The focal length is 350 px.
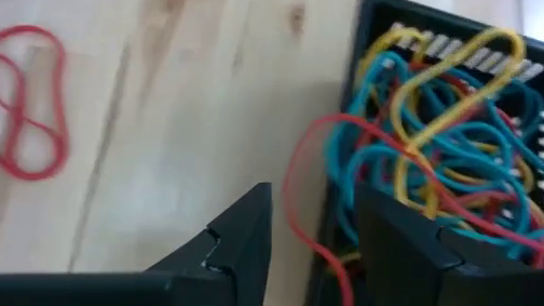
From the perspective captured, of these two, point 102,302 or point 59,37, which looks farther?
point 59,37

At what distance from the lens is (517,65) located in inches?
5.78

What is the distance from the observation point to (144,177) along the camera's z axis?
16.8cm

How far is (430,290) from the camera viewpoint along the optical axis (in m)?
0.065

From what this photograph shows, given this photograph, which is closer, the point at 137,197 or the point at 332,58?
the point at 137,197

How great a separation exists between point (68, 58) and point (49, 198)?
0.067 metres

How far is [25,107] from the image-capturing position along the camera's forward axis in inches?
6.58

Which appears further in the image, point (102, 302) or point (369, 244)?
point (369, 244)

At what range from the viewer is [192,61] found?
0.181 metres

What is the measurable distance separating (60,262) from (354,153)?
0.439ft

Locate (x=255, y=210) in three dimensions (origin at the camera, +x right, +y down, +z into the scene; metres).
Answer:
(-0.004, 0.013, 0.084)

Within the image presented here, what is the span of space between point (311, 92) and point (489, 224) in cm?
10.2

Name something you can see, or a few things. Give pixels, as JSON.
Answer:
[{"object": "red strand", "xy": [342, 118]}]

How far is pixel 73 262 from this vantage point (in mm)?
158

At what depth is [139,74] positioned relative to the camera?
17.6cm

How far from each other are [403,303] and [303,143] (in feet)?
0.369

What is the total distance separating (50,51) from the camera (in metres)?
0.173

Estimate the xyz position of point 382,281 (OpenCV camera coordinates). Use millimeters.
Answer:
(27, 31, 85)
